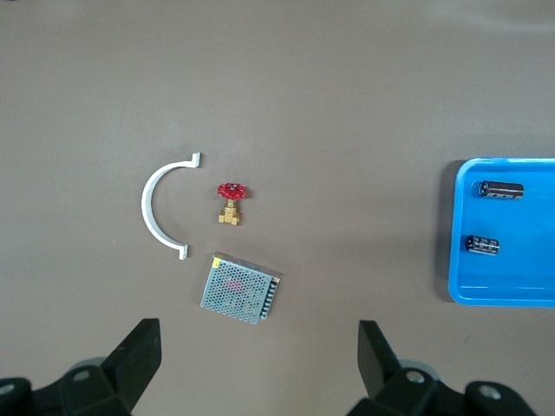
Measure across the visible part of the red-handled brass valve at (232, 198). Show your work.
Physical size ≈ 7.4 cm
Edge pixels: (232, 184), (232, 224)
Size in the image = 224 - 184 = 40 px
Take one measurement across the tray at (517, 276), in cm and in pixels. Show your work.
Physical size ≈ 26.1 cm
Edge pixels: (501, 159), (501, 305)
Size in the image = 305 - 159 = 146 px
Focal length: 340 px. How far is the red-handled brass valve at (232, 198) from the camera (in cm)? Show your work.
Depth = focal length × physical size / size in the image = 340 × 7.4 / 40 = 62.9 cm
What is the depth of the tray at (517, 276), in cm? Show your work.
Depth = focal length × physical size / size in the image = 340 × 26.1 / 146 = 60.8 cm
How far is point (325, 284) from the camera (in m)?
0.640
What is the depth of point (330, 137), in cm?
60.6
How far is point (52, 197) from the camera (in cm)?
64.4
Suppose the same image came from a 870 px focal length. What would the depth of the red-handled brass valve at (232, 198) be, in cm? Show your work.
Depth = focal length × physical size / size in the image = 870 × 7.4 / 40 = 160.9 cm
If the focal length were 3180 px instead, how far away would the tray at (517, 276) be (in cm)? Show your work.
Depth = focal length × physical size / size in the image = 3180 × 26.1 / 146 = 568.5 cm
